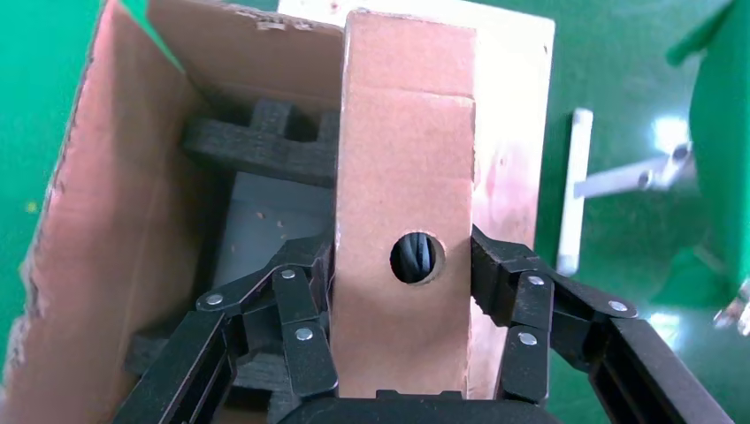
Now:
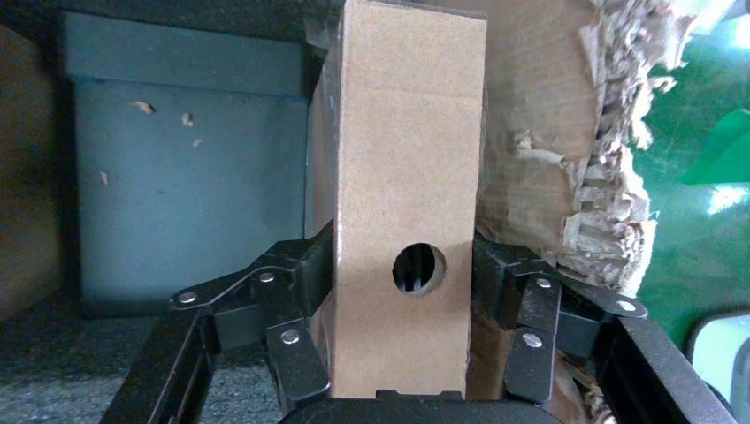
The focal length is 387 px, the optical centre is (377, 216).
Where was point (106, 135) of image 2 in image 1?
[239, 227]
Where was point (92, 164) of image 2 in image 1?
[229, 241]
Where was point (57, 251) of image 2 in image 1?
[196, 286]
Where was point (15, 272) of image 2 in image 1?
[179, 293]
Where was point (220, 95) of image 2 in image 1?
[301, 212]
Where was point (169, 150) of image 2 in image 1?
[269, 238]
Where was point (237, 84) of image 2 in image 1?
[311, 208]
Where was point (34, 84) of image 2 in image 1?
[211, 198]
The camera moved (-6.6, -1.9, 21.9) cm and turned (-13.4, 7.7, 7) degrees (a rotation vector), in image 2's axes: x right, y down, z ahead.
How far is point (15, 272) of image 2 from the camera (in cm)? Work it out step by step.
In image 1: (179, 293)
Lens distortion: small
Without the rotation = (179, 293) rotated by (13.4, -7.7, -7) degrees = (121, 232)
Disparity in x = 121 − 15 = 106 px
Pixels from centre = 121 − 377 = -256 px
Depth = (focal length × move right − pixels from centre × move ahead) ÷ disparity = (387 × (-6.6) − (-256) × 21.9) ÷ 106 = (-2554.2 − (-5606.4)) ÷ 106 = 3052.2 ÷ 106 = 28.8 cm
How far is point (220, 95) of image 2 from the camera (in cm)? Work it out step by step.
In image 1: (301, 212)
Lens distortion: small
Without the rotation = (301, 212) rotated by (13.4, -7.7, -7) degrees = (236, 131)
Disparity in y = 131 − 95 = 36 px
Pixels from centre = 131 − 216 = -85 px
Depth = (focal length × move down − pixels from centre × move ahead) ÷ disparity = (387 × (-1.9) − (-85) × 21.9) ÷ 36 = (-735.3 − (-1861.5)) ÷ 36 = 1126.2 ÷ 36 = 31.3 cm
